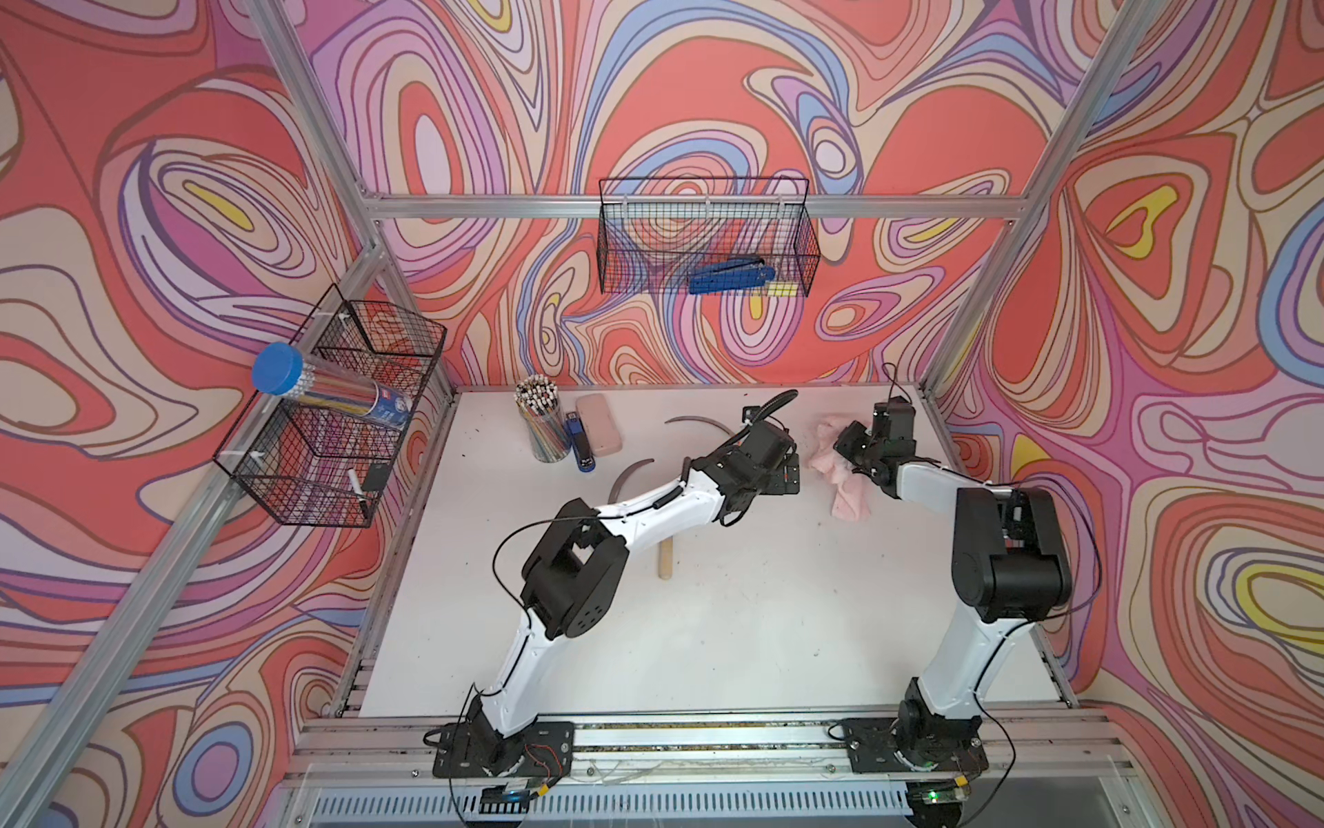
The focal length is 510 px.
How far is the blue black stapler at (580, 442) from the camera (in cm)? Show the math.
Actual size ≈ 14.7 cm
Edge pixels: (571, 411), (589, 473)
Size in pixels = √((589 - 571)² + (473 - 411)²) = 65 px
Distance = focal length × actual size / size in pixels = 510 × 14.7 / 65 = 115.3 cm
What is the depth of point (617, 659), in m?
0.850
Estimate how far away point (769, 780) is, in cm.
72.9
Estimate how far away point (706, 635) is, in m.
0.859
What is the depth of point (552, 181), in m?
0.903
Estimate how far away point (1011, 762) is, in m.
0.673
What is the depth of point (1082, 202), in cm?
81.8
